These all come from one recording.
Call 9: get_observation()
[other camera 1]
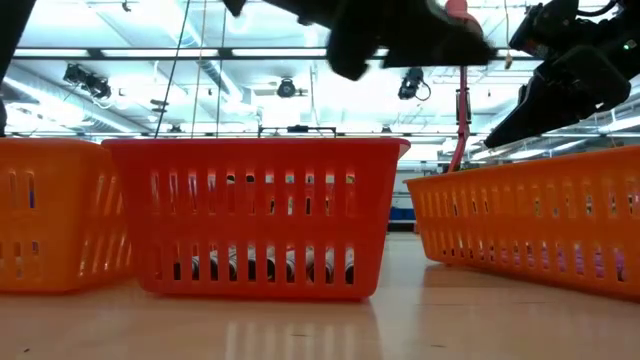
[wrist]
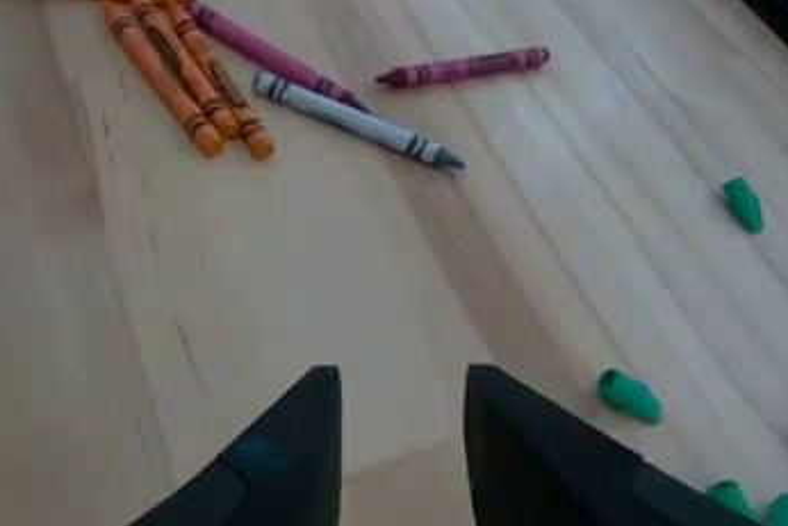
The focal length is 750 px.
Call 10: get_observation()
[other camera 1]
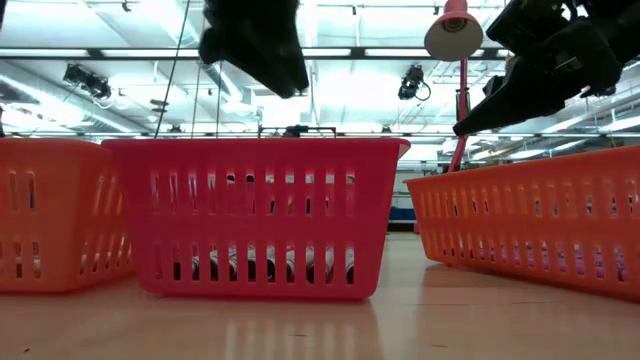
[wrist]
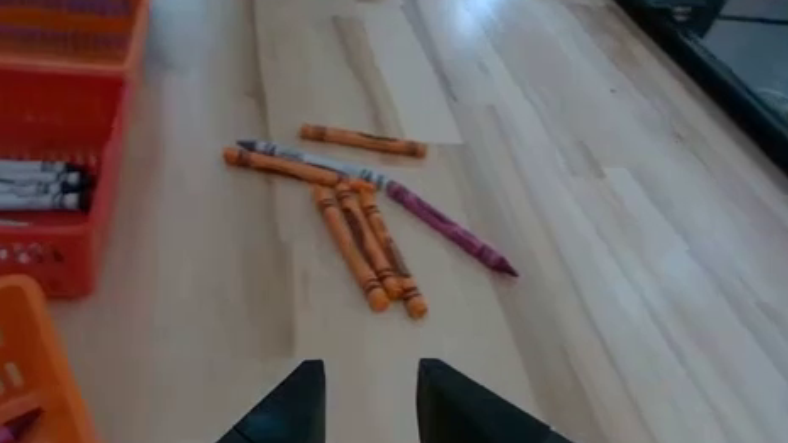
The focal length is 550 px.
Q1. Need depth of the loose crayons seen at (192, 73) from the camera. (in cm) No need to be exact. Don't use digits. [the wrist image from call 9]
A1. twenty-nine centimetres

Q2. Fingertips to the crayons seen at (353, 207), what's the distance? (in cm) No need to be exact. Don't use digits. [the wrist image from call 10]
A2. twenty-one centimetres

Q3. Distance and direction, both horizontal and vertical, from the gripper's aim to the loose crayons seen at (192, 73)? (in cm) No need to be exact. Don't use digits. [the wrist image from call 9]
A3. seven centimetres left, two centimetres up

